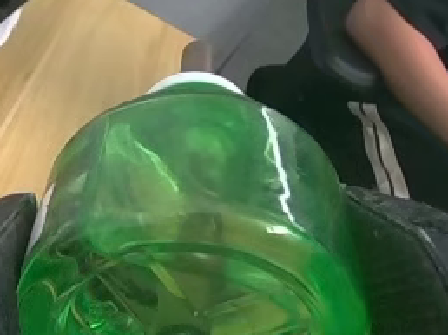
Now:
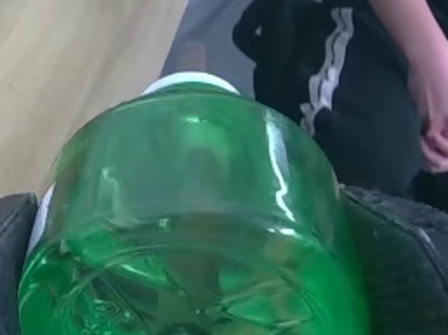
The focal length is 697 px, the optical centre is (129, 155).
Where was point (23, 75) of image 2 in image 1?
hidden
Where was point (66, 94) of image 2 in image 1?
hidden
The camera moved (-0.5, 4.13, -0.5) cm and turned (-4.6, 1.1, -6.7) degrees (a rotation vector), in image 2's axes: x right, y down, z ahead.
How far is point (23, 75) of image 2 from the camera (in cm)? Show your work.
Same point in image 1: hidden, so can't triangulate
Depth by eye ≈ 35.4 cm
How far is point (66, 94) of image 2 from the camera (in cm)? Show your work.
Same point in image 1: hidden, so can't triangulate
Depth by eye ≈ 36.2 cm
